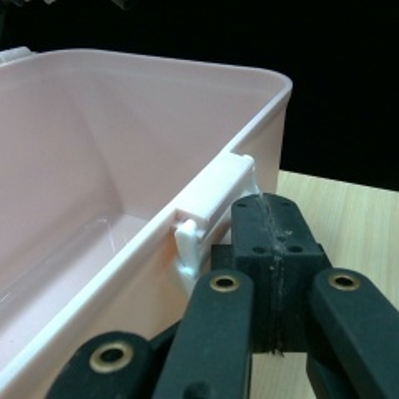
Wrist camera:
The white plastic latch located at (x=213, y=203) is at a depth of 0.084 meters.
The camera's distance to the point at (x=271, y=255) comes out to 0.074 meters.
From the lens, the point at (x=330, y=233) is about 0.275 meters away.
The depth of the point at (x=122, y=95) is 0.243 meters.
The range from the camera to the point at (x=32, y=218) is 0.250 meters.
The depth at the point at (x=253, y=107) is 0.202 meters.
Relative to the camera, the point at (x=198, y=33) sits at a depth of 0.815 meters.
From where the picture was taken, the point at (x=35, y=287) is about 0.245 meters away.
